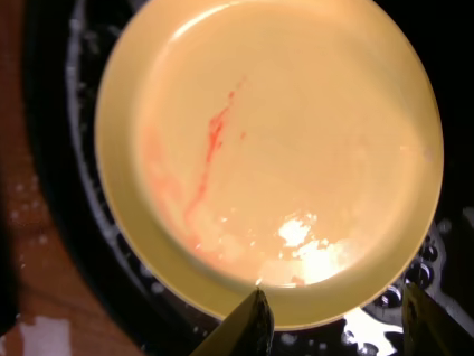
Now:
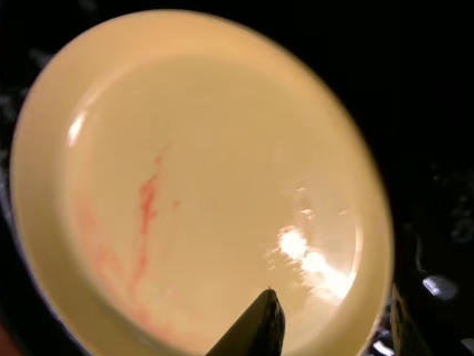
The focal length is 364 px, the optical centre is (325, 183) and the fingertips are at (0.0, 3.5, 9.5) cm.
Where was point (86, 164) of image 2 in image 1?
[162, 95]
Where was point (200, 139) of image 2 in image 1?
[274, 78]
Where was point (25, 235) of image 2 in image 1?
[100, 156]
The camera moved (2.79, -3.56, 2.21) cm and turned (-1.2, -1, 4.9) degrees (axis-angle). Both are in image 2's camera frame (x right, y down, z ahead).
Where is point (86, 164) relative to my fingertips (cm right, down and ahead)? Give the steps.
Match in image 1: (162, 95)
Lens distortion: small
Without the rotation = (162, 95) rotated by (1.2, 1, -4.9) degrees = (162, 102)
Shift in x = 162 - 86 = 76 px
Pixels from centre = 162 - 325 = -163 px
Depth = (focal length * move right - pixels from centre * move ahead) / shift = (364 * 2.79 - (-163) * 2.21) / 76 = (1015.56 - (-360.23)) / 76 = 1375.79 / 76 = 18.1 cm
Right of the camera: about -12.0 cm
Down from the camera: about -1.0 cm
From the fingertips = (right, down, depth) - fingertips = (-12.0, -1.0, 18.1) - (0.0, 3.5, 9.5) = (-12.0, -4.5, 8.6) cm
Is that point where the fingertips would close? no
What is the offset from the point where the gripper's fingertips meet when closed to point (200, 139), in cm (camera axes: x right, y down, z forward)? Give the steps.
Match in image 1: (274, 78)
Lens distortion: small
Without the rotation = (274, 78) rotated by (1.2, 1, -4.9) degrees = (271, 74)
Shift in x = 271 - 200 = 71 px
Pixels from centre = 271 - 325 = -54 px
Depth = (focal length * move right - pixels from centre * move ahead) / shift = (364 * 2.79 - (-54) * 2.21) / 71 = (1015.56 - (-119.34)) / 71 = 1134.9 / 71 = 16.0 cm
Right of the camera = (x - centre x) * depth / focal length = (200 - 325) * 16.0 / 364 = -5.5 cm
Down from the camera = (y - centre y) * depth / focal length = (139 - 183) * 16.0 / 364 = -1.9 cm
From the fingertips = (right, down, depth) - fingertips = (-5.5, -1.9, 16.0) - (0.0, 3.5, 9.5) = (-5.5, -5.4, 6.5) cm
Is that point where the fingertips would close? no
